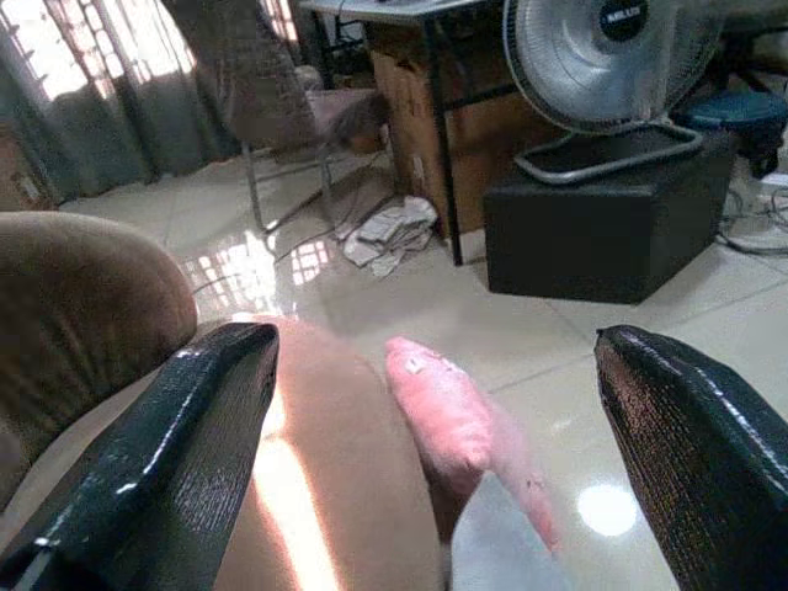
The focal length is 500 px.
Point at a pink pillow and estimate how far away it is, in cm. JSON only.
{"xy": [466, 436], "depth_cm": 59.4}
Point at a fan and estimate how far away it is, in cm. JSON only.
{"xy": [603, 67], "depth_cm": 103.3}
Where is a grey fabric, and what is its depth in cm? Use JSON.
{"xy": [499, 553], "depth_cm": 46.6}
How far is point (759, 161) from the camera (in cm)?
130.1
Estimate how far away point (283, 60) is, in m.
1.367
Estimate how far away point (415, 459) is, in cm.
58.4
